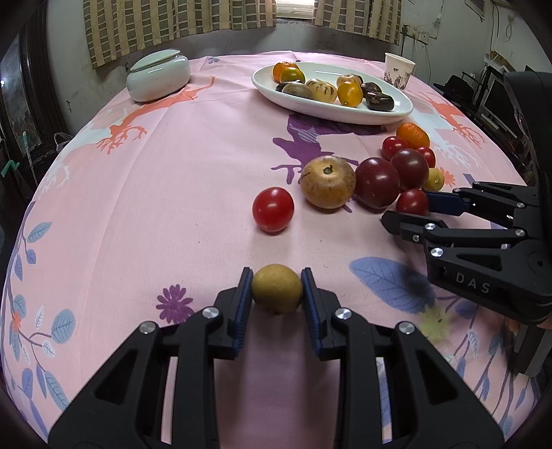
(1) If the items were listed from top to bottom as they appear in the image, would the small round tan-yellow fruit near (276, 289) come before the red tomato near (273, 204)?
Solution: no
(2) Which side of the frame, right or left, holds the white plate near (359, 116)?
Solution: right
